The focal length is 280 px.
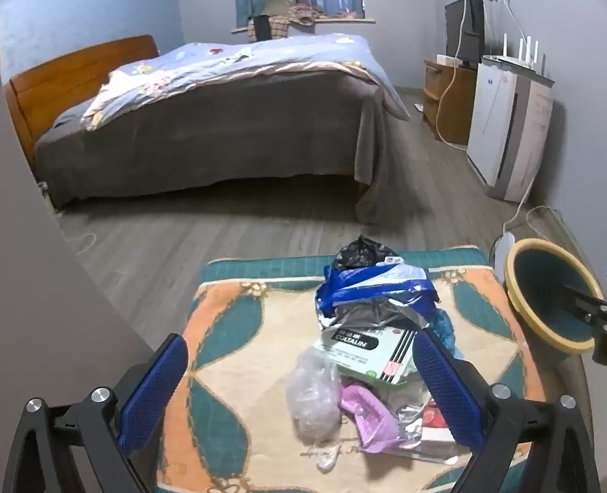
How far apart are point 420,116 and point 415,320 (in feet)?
6.988

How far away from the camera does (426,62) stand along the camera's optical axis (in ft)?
4.821

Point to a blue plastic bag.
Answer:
(373, 284)

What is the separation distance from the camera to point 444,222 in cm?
89.7

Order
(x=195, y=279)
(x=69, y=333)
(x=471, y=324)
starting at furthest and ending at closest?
(x=195, y=279) > (x=471, y=324) > (x=69, y=333)

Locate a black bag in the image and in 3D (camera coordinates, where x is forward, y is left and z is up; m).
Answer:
(362, 252), at (0.428, -0.091, -0.009)

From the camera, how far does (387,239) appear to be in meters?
0.849

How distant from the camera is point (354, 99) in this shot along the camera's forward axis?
2.347ft

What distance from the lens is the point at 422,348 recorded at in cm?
9.8

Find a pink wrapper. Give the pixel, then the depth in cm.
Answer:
[368, 415], 25.6 cm

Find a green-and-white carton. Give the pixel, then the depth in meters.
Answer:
(368, 356), 0.295 meters

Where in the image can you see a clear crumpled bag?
[314,392]

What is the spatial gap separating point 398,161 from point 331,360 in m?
1.195

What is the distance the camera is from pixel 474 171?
1.184 m

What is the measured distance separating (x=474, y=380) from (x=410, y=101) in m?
2.833

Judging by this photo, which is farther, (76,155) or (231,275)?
(76,155)

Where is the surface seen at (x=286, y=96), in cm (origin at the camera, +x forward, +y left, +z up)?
(76.8, 5.1, 45.9)

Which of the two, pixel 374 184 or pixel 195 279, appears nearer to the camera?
pixel 195 279

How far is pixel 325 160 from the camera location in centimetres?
85.0

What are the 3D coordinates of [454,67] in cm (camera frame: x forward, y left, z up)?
(117.7, -85.4, 102.9)

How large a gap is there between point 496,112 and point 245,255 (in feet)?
3.728

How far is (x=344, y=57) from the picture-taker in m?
0.719
